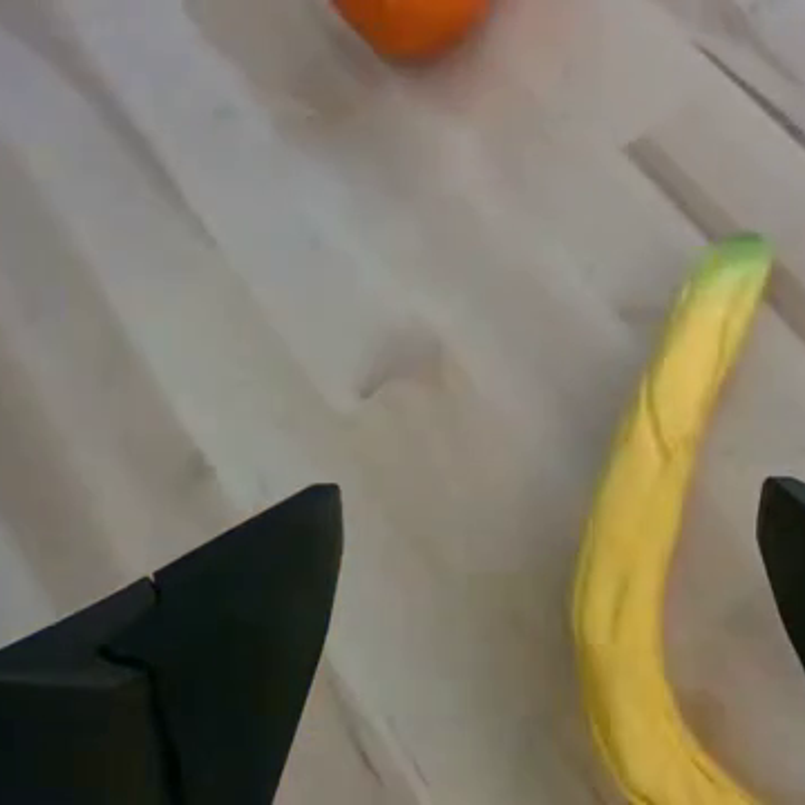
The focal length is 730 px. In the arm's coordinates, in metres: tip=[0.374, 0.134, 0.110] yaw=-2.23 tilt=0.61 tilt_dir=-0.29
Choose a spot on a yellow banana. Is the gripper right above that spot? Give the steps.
Yellow banana: pixel (658, 537)
Spot straight below the gripper: (622, 535)
Gap right in the image ≈ 0.009 m
Gap up in the image ≈ 0.000 m
Image right, in the arm's axes = (cos(yaw), sin(yaw)) = (cos(-2.23), sin(-2.23)) = (-0.612, -0.790)
Image up, in the arm's axes = (-sin(yaw), cos(yaw)) = (0.790, -0.612)
Move = gap right × image right + gap up × image up = 0.009 × (-0.612, -0.790) + 0.000 × (0.790, -0.612) = (-0.006, -0.007) m
New position = tip + move = (0.374, 0.134) + (-0.006, -0.007) = (0.368, 0.127) m
Distance to move = √((-0.006)² + (-0.007)²) = 0.009 m
Lined up (within 0.02 m)? 0.009 < 0.02, so yes
